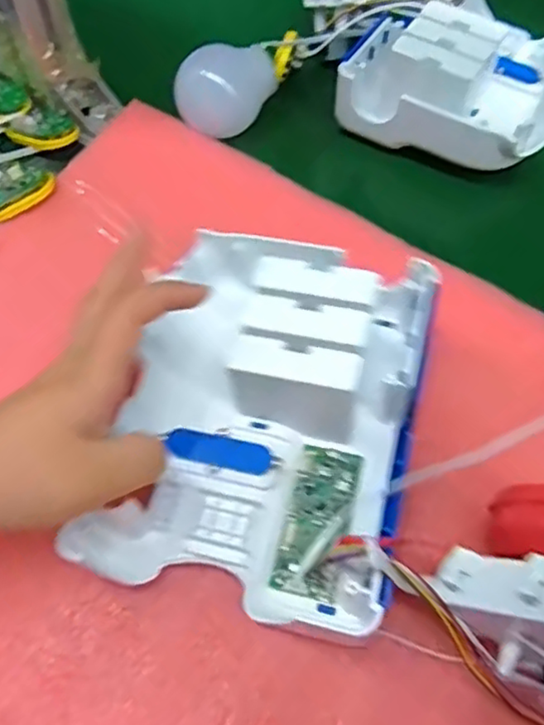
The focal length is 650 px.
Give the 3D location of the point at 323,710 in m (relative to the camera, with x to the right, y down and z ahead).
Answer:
(0.022, 0.149, 0.277)

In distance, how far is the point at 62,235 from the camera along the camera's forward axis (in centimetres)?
41.5

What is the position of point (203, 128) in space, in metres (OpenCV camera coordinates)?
(-0.049, -0.166, 0.456)

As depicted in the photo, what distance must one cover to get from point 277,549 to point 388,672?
0.07 m

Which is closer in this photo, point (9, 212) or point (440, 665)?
point (440, 665)

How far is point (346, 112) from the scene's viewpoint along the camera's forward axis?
1.474ft

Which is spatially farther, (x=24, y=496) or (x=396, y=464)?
(x=396, y=464)

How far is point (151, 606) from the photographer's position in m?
0.30

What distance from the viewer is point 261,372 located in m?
0.29

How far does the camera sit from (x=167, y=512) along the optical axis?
0.31 meters

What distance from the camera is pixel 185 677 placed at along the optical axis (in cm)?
28.3

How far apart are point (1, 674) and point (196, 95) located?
1.184ft

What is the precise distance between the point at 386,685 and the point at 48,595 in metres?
0.16

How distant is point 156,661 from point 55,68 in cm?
38.3

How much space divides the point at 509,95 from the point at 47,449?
0.41m

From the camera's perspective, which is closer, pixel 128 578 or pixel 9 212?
pixel 128 578

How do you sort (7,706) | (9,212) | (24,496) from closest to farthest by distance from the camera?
1. (24,496)
2. (7,706)
3. (9,212)

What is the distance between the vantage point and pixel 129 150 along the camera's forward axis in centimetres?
44.9

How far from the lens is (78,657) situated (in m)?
0.29

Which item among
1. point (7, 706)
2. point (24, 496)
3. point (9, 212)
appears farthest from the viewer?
point (9, 212)

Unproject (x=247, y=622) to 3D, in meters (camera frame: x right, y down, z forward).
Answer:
(-0.011, 0.119, 0.295)

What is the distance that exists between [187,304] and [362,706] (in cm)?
18.9

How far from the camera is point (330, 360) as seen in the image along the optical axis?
289mm
